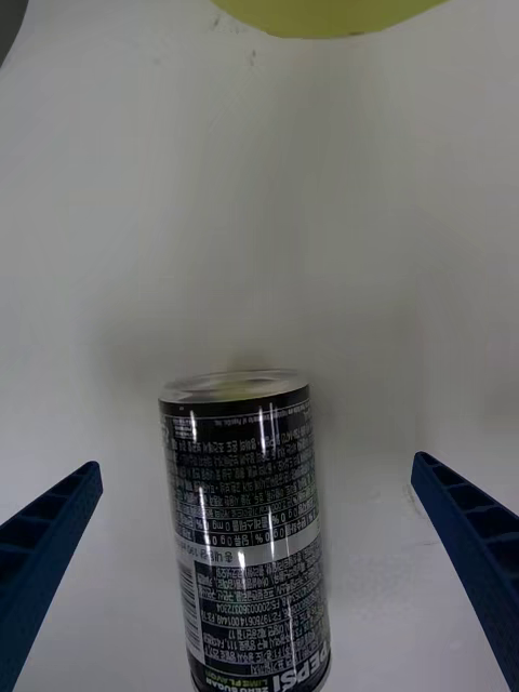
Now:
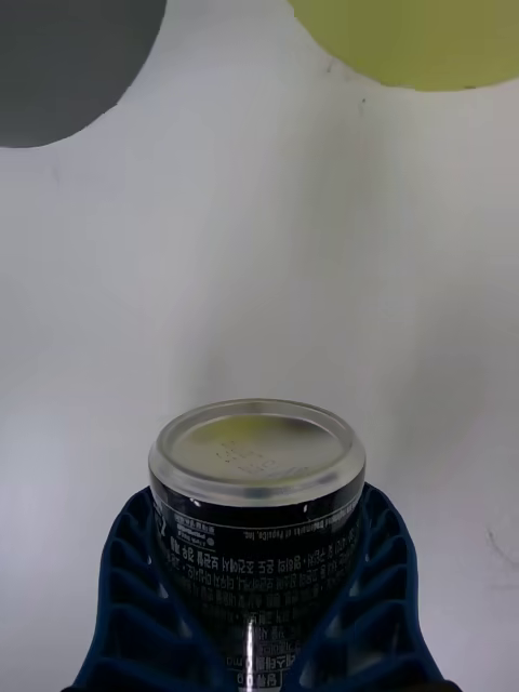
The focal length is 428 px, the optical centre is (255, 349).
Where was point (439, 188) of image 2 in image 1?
[335, 143]
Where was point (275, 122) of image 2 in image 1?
[166, 85]
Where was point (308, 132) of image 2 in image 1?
[200, 93]
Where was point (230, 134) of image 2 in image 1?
[122, 101]
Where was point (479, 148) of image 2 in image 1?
[371, 97]
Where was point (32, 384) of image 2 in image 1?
out of view
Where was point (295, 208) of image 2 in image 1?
[194, 175]
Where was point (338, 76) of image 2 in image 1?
[226, 29]
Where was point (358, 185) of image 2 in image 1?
[254, 146]
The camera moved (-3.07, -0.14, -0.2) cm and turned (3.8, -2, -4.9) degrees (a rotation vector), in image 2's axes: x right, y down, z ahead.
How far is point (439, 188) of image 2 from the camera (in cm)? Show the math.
In image 1: (335, 143)
Lens distortion: small
Without the rotation = (335, 143) rotated by (-3.8, 2, 4.9) degrees = (364, 183)
Parallax in x = 364 - 439 = -75 px
Pixels from centre = 364 - 255 = 109 px
Depth = (focal length · move right - pixels from centre · move ahead) / parallax = (428 · (-3.07) - 109 · (-0.2)) / (-75) = (-1313.96 - (-21.8)) / (-75) = -1292.16 / (-75) = 17.2 cm
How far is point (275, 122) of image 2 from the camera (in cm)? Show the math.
In image 1: (166, 85)
Lens distortion: small
Without the rotation = (166, 85) rotated by (-3.8, 2, 4.9) degrees = (205, 118)
Parallax in x = 205 - 275 = -70 px
Pixels from centre = 205 - 255 = -50 px
Depth = (focal length · move right - pixels from centre · move ahead) / parallax = (428 · (-3.07) - (-50) · (-0.2)) / (-70) = (-1313.96 - 10) / (-70) = -1323.96 / (-70) = 18.9 cm
